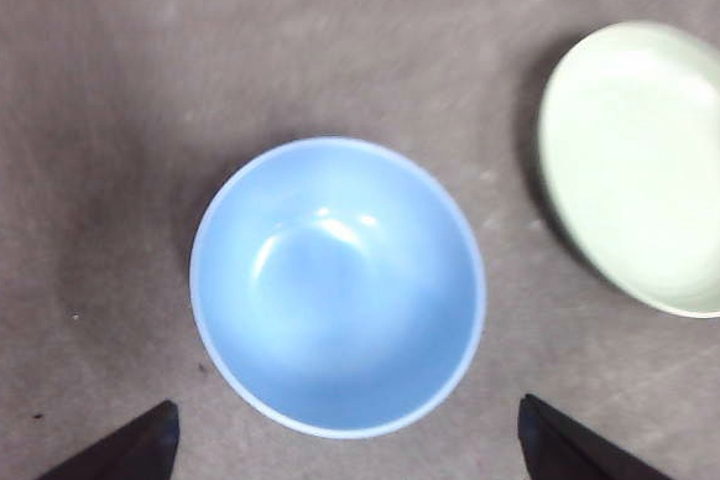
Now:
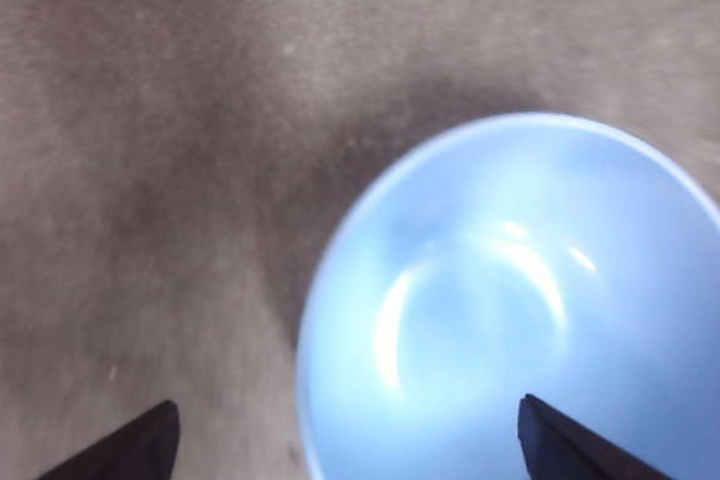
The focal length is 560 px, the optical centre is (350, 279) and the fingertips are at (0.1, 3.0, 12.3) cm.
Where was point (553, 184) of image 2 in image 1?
[352, 183]
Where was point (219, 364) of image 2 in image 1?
[149, 310]
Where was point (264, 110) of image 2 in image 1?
[174, 151]
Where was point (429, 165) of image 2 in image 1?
[265, 170]
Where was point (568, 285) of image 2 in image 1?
[372, 244]
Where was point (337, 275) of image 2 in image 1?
[214, 243]
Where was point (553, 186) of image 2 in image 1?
[350, 183]
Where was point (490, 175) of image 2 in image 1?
[310, 177]
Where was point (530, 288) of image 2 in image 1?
[348, 247]
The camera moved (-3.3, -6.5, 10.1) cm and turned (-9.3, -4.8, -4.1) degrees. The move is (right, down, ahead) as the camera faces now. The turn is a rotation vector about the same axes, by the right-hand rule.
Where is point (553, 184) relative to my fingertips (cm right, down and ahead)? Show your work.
Match in image 1: (352, 183)
Lens distortion: small
With the camera's turn undone = (352, 183) rotated by (9.3, 4.8, 4.1) degrees = (411, 87)
Disparity in x = 411 - 553 = -142 px
Pixels from centre = 411 - 350 = 61 px
Depth = (focal length * move right - pixels from centre * move ahead) / disparity = (560 * (-3.3) - 61 * 10.1) / (-142) = (-1848 - 616.1) / (-142) = -2464.1 / (-142) = 17.4 cm
Right of the camera = (x - centre x) * depth / focal length = (553 - 350) * 17.4 / 560 = 6.3 cm
Down from the camera = (y - centre y) * depth / focal length = (184 - 279) * 17.4 / 560 = -3.0 cm
Offset = (right, down, depth) - fingertips = (6.3, -3.0, 17.4) - (0.1, 3.0, 12.3) = (6.2, -6.0, 5.1) cm
Between the fingers? no
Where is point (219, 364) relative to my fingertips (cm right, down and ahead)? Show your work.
Match in image 1: (149, 310)
Lens distortion: small
With the camera's turn undone = (149, 310) rotated by (9.3, 4.8, 4.1) degrees = (201, 207)
Disparity in y = 207 - 364 = -157 px
Pixels from centre = 207 - 279 = -72 px
Depth = (focal length * move down - pixels from centre * move ahead) / disparity = (560 * (-6.5) - (-72) * 10.1) / (-157) = (-3640 - (-727.2)) / (-157) = -2912.8 / (-157) = 18.6 cm
Right of the camera = (x - centre x) * depth / focal length = (219 - 350) * 18.6 / 560 = -4.4 cm
Down from the camera = (y - centre y) * depth / focal length = (364 - 279) * 18.6 / 560 = 2.8 cm
Offset = (right, down, depth) - fingertips = (-4.4, 2.8, 18.6) - (0.1, 3.0, 12.3) = (-4.5, -0.2, 6.3) cm
Between the fingers? no
